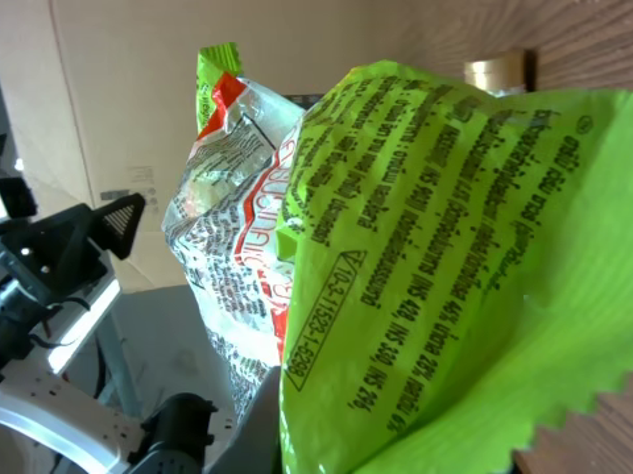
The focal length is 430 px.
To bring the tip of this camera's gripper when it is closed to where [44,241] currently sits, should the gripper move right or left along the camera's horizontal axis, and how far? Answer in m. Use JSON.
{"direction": "left", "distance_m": 0.235}

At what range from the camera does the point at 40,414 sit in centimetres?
44.6

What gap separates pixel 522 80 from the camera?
0.360 m

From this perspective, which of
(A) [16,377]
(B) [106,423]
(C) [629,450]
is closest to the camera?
(C) [629,450]

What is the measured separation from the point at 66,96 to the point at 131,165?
0.175m

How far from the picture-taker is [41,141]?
83.8 centimetres

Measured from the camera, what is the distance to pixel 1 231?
36.4 centimetres

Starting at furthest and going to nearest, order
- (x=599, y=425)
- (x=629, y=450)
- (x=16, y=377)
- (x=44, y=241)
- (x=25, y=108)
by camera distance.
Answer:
1. (x=25, y=108)
2. (x=16, y=377)
3. (x=44, y=241)
4. (x=599, y=425)
5. (x=629, y=450)

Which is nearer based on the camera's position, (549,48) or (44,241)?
(549,48)

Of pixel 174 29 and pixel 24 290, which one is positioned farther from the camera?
pixel 174 29

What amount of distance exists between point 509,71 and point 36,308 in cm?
47.8

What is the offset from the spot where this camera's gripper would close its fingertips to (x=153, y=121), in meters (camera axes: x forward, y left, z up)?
(0.766, 0.330, 0.270)

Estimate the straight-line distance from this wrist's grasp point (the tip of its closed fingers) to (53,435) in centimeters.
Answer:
49.4

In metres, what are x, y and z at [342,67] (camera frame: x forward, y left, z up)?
(0.929, -0.056, 0.369)

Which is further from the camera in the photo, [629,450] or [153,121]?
[153,121]

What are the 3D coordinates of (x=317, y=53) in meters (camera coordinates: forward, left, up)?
(0.912, -0.001, 0.394)

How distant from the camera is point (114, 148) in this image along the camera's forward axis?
2.817ft

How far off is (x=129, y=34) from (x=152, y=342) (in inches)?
99.02

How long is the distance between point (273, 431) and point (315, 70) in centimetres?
93.8

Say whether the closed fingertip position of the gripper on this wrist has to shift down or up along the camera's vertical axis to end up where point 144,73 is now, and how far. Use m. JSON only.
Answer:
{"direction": "up", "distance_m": 0.362}

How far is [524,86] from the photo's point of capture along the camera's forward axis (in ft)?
1.190

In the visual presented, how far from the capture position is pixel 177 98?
862 millimetres

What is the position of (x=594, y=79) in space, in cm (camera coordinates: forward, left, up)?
(28.7, -18.6, 10.6)

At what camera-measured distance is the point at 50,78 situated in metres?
0.817

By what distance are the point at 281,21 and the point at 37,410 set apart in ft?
2.631

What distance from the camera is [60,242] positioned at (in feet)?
1.218
